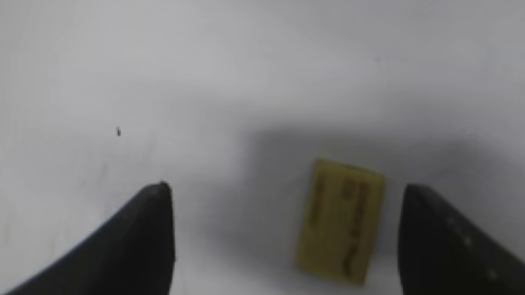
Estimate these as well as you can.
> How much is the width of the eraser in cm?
2.2
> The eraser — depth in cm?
15.5
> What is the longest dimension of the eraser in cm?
3.5
